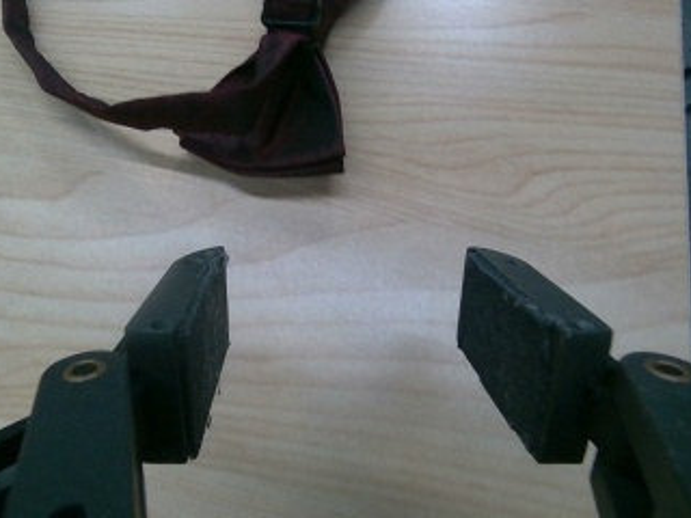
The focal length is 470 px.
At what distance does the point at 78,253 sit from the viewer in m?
0.15

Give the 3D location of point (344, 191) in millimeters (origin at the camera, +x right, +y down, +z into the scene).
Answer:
(-1, -23, 160)

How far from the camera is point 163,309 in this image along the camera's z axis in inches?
2.88

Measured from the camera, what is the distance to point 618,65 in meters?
0.17

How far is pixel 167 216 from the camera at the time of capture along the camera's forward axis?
156 millimetres

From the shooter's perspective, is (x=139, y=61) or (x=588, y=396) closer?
(x=588, y=396)

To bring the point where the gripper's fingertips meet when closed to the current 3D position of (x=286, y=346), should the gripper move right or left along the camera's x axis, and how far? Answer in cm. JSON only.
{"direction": "left", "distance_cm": 1.8}

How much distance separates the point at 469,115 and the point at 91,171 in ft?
0.45

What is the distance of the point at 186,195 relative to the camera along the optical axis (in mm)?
159

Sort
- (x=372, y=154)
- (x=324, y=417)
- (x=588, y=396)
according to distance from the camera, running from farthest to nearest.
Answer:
(x=372, y=154), (x=324, y=417), (x=588, y=396)

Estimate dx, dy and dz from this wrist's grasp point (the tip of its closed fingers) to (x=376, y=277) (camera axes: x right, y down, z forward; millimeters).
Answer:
(10, -1, 38)

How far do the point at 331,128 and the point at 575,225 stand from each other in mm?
84

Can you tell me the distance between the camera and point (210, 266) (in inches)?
3.58

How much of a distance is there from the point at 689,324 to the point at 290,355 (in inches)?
4.70

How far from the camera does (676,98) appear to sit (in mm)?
171

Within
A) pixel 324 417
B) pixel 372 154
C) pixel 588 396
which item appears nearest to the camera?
pixel 588 396

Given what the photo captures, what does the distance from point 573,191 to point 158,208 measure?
139mm

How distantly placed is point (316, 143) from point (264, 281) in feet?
0.15

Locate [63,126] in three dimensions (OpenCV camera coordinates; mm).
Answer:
(-105, -50, 167)

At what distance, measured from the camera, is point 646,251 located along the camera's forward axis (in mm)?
154

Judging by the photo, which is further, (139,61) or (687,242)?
(139,61)

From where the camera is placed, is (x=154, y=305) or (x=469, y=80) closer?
(x=154, y=305)

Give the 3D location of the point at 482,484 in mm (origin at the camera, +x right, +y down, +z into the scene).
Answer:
(38, 63, 134)

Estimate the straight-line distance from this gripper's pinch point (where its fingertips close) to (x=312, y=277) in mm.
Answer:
39

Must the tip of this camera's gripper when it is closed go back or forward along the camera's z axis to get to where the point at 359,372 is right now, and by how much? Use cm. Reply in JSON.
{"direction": "forward", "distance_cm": 2.9}

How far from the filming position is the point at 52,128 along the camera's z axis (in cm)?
16.7

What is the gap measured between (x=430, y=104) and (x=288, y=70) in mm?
55
